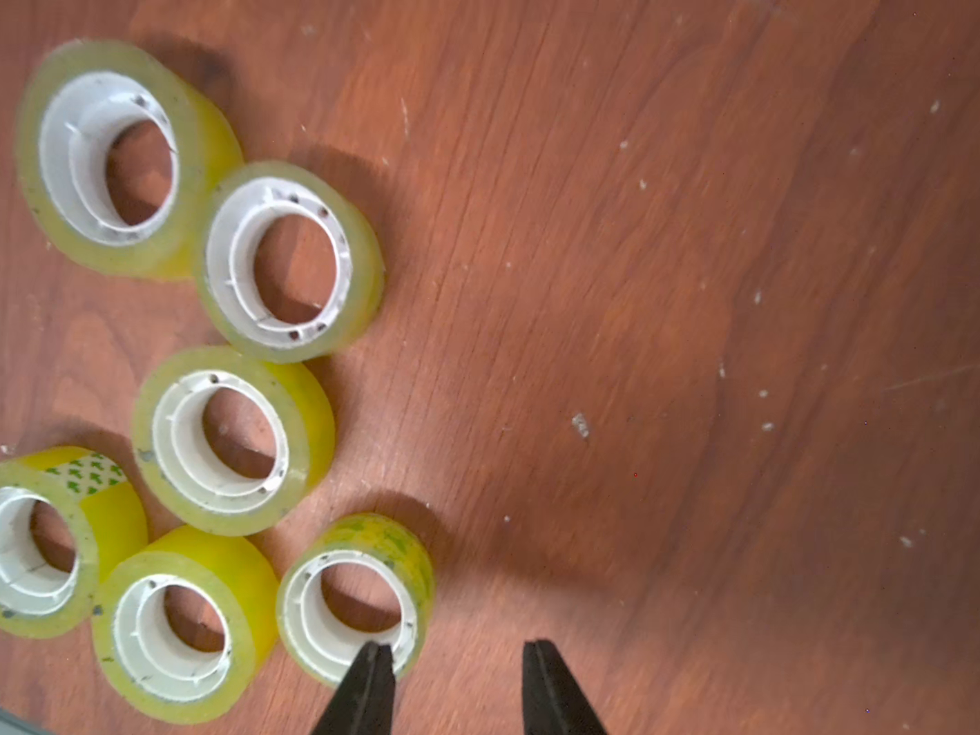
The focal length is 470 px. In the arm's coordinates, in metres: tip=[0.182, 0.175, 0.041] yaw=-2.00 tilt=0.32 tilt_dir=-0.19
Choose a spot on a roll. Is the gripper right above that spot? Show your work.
Roll: pixel (34, 599)
Where the gripper would land: (480, 580)
Gap right in the picture ≈ -0.127 m
Gap up in the picture ≈ -0.006 m
Picture right, in the arm's axes = (cos(yaw), sin(yaw)) = (cos(-2.00), sin(-2.00)) = (-0.416, -0.909)
Picture up, in the arm's axes = (-sin(yaw), cos(yaw)) = (0.909, -0.416)
Move = gap right · picture right + gap up · picture up = -0.127 · (-0.416, -0.909) + (-0.006) · (0.909, -0.416) = (0.047, 0.118) m
Goal = tip + move = (0.182, 0.175) + (0.047, 0.118) = (0.229, 0.293) m
Length of the move = √(0.047² + 0.118²) = 0.127 m
Lined up (within 0.02 m)? 0.127 ≥ 0.02, so no
